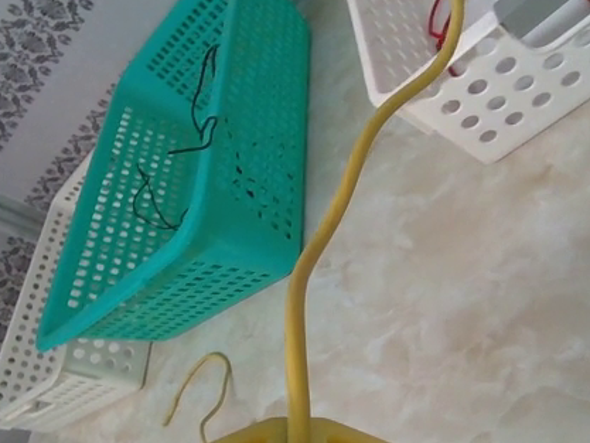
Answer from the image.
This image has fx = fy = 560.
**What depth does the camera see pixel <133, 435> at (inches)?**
Approximately 19.2 in.

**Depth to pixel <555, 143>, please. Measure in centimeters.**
Looks like 27.1 cm.

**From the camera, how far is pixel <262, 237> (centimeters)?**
36.3 cm from the camera.

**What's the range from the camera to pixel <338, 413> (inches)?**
Around 12.1 in.

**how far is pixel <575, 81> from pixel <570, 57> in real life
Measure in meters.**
They're about 0.015 m apart.

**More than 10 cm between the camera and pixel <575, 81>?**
Yes.

